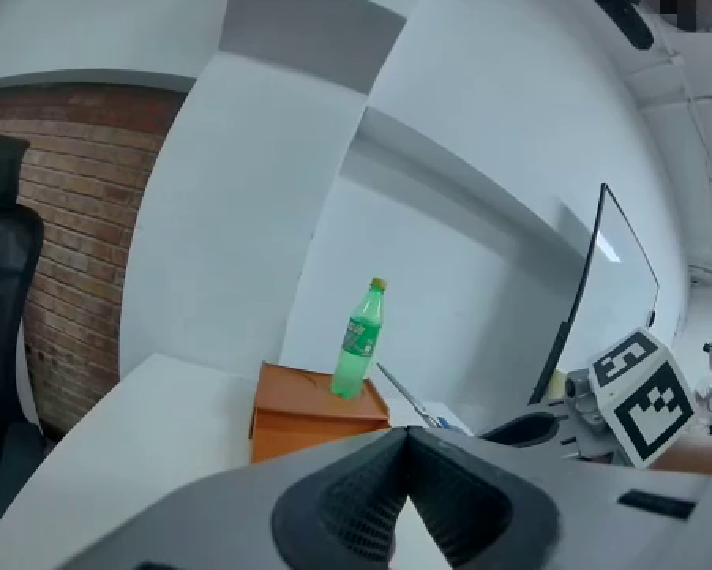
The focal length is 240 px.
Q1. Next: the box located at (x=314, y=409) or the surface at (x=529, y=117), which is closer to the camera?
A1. box located at (x=314, y=409)

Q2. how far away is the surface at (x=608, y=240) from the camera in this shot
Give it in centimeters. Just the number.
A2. 61.2

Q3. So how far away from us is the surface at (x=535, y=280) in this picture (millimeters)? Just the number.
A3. 899

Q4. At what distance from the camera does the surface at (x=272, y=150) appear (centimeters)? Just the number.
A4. 49.5

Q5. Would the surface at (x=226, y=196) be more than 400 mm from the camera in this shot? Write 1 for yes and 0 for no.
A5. 1

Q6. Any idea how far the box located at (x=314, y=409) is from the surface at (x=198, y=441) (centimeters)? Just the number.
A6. 19.3

